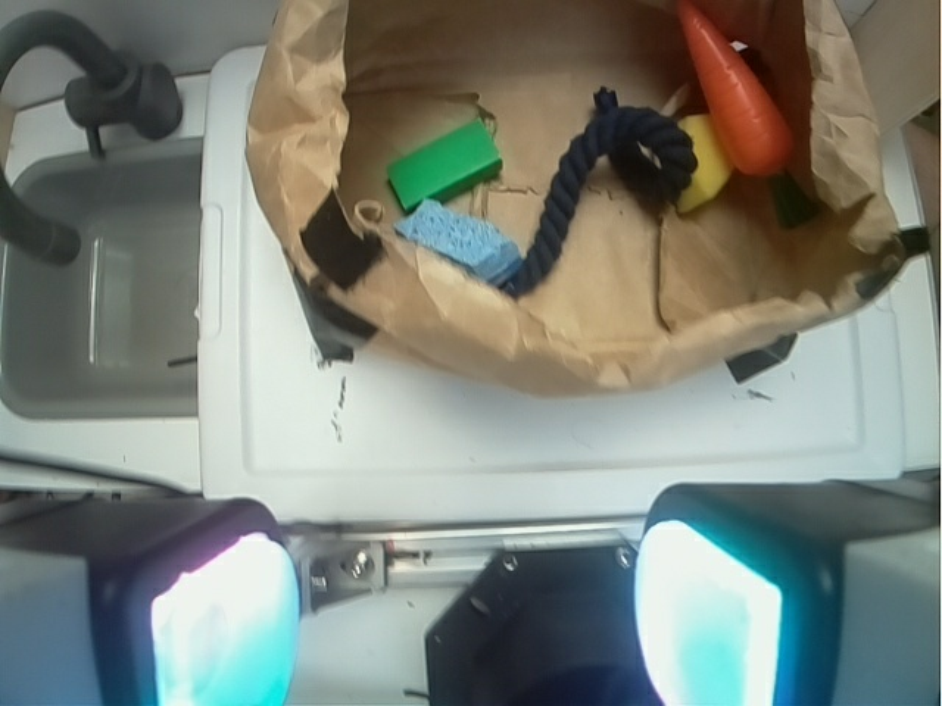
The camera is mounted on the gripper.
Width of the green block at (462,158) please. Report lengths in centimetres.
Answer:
3.2 centimetres.
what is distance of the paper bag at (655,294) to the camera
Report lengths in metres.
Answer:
0.274 metres.
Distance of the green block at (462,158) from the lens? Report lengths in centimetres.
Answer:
26.5 centimetres.
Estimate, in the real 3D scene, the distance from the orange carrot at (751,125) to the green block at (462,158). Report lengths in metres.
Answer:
0.145 metres.
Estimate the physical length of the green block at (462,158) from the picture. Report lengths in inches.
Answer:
2.4 inches.
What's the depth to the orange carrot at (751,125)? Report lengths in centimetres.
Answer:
22.2 centimetres.
